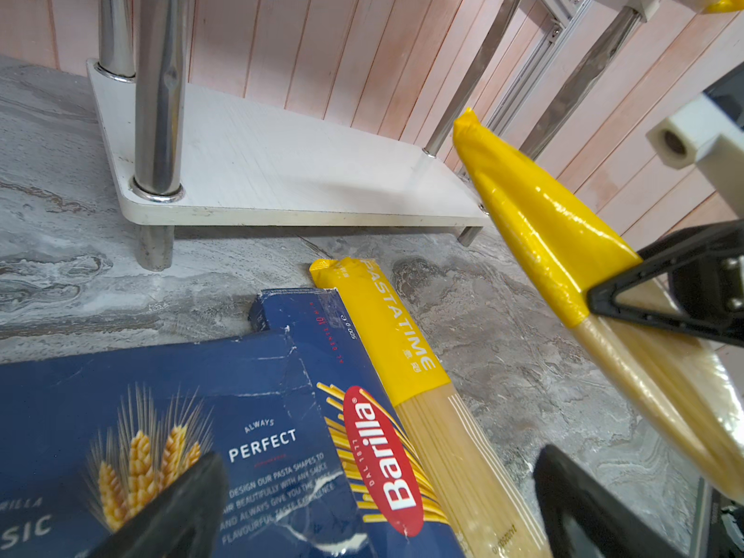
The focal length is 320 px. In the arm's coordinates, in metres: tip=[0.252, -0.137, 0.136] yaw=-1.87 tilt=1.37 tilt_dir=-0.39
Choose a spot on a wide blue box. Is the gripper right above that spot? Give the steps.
Wide blue box: at (84, 408)
Where the gripper would land: (319, 526)
Offset right in the image ~ -0.096 m
Offset up in the image ~ 0.025 m
Image right, in the arm's axes = (cos(yaw), sin(yaw)) = (cos(-1.87), sin(-1.87)) = (-0.295, -0.956)
Image up, in the arm's axes = (-sin(yaw), cos(yaw)) = (0.956, -0.295)
Move = offset right * image right + offset up * image up = -0.096 * (-0.295, -0.956) + 0.025 * (0.956, -0.295) = (0.052, 0.084) m
New position = tip + move = (0.252, -0.137) + (0.052, 0.084) = (0.304, -0.053) m
Length of the move = sqrt(0.052**2 + 0.084**2) = 0.099 m
Lined up (within 0.02 m)? 0.099 >= 0.02, so no
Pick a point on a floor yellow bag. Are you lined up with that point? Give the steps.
Floor yellow bag: at (396, 332)
Where the gripper would land: (319, 526)
Offset right in the image ~ 0.065 m
Offset up in the image ~ 0.157 m
Image right, in the arm's axes = (cos(yaw), sin(yaw)) = (cos(-1.87), sin(-1.87)) = (-0.295, -0.956)
Image up, in the arm's axes = (-sin(yaw), cos(yaw)) = (0.956, -0.295)
Move = offset right * image right + offset up * image up = 0.065 * (-0.295, -0.956) + 0.157 * (0.956, -0.295) = (0.131, -0.108) m
New position = tip + move = (0.252, -0.137) + (0.131, -0.108) = (0.383, -0.245) m
Length of the move = sqrt(0.131**2 + (-0.108)**2) = 0.170 m
Lined up (within 0.02 m)? 0.170 >= 0.02, so no
